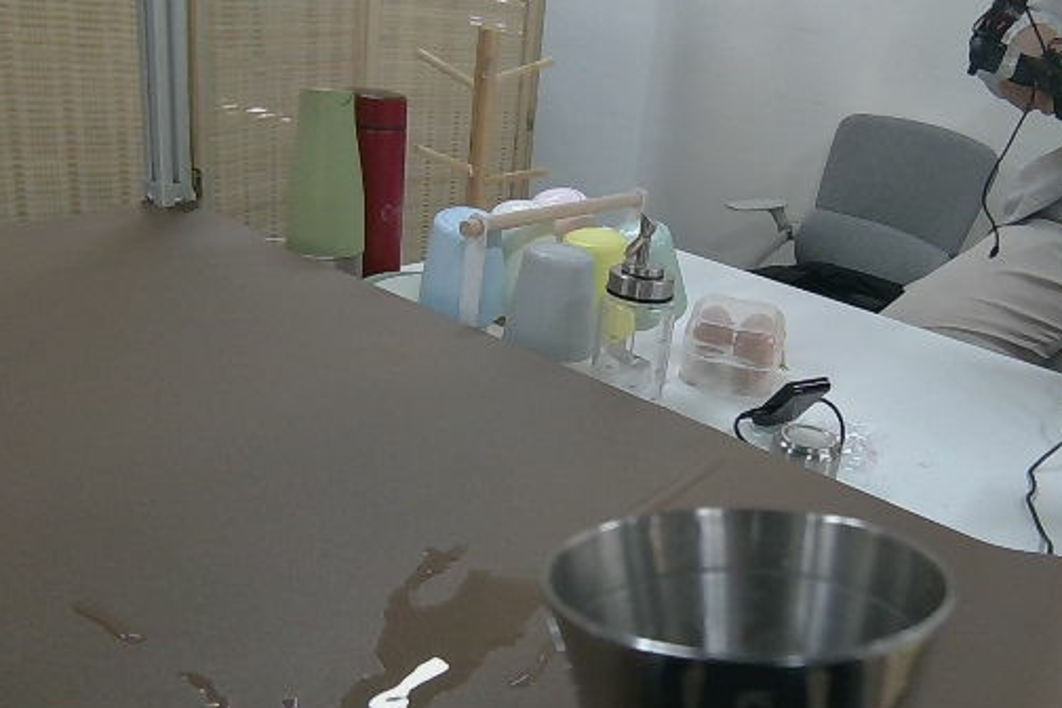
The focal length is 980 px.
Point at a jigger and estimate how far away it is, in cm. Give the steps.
Position in the image: (711, 671)
Opposite edges: (578, 697), (911, 697)
Size in pixels = 911 - 578 = 333 px
Actual size ≈ 7.6 cm
Distance = focal length × actual size / size in pixels = 980 × 7.6 / 333 = 22.4 cm
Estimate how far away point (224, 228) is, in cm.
88.2
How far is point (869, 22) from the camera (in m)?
2.360
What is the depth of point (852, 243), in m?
2.338
